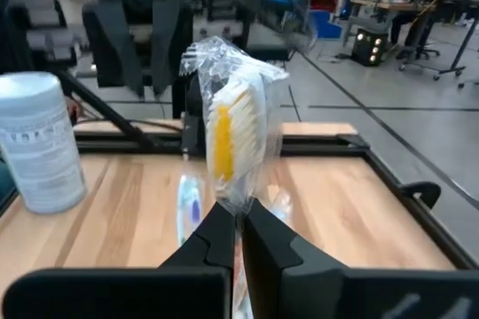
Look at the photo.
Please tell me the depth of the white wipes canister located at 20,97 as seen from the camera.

That's 38.8 centimeters.

